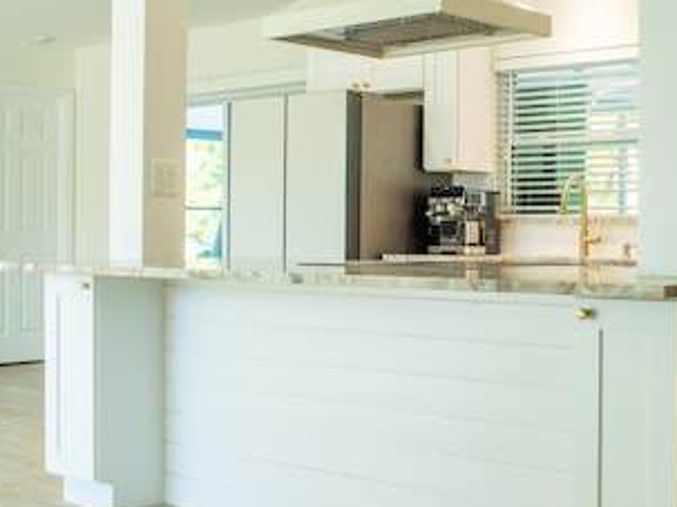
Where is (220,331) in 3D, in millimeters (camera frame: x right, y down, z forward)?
(-411, 276, 3881)

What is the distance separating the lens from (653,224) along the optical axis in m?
2.65

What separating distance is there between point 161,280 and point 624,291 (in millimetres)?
2157

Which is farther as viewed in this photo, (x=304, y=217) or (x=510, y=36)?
(x=304, y=217)

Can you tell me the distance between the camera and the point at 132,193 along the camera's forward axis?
162 inches

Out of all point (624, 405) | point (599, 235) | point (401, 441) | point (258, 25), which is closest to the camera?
point (624, 405)

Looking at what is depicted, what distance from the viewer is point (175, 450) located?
13.2 feet

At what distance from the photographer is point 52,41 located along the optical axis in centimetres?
830

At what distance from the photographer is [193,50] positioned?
781 centimetres

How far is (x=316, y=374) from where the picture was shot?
139 inches

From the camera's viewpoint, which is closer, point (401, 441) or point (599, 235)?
point (401, 441)

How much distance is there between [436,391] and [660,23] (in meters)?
1.25

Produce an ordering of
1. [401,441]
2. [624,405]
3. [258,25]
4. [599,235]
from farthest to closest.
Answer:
[258,25], [599,235], [401,441], [624,405]

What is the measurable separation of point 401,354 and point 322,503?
60cm

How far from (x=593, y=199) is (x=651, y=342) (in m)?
3.31

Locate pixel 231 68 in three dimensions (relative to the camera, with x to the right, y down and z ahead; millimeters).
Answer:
(-722, -1272, 7492)

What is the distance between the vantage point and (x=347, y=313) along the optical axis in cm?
343

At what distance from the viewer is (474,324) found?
3.07 meters

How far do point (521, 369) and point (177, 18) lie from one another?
2061 mm

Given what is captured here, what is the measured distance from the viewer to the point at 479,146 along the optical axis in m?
5.86

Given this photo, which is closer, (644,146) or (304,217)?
(644,146)

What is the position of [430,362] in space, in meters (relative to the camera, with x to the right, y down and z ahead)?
(0.27, 0.33, 3.18)

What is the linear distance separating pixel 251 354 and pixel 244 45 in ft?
13.3
